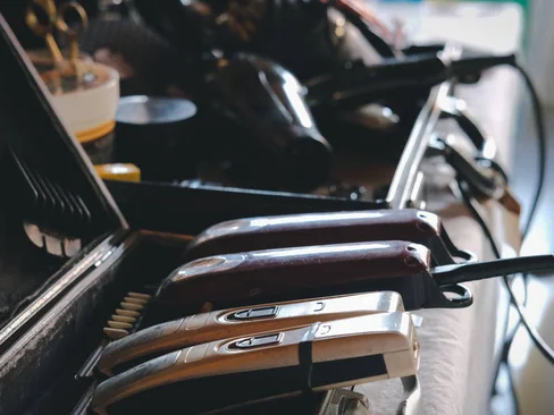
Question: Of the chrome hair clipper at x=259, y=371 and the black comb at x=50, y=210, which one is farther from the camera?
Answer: black comb

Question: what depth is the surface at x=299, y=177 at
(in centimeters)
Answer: 69.9

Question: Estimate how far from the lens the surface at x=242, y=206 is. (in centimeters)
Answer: 63.0

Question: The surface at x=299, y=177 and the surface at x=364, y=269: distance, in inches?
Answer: 7.2

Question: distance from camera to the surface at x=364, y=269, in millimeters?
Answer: 525

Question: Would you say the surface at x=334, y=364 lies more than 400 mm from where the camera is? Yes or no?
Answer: Yes.

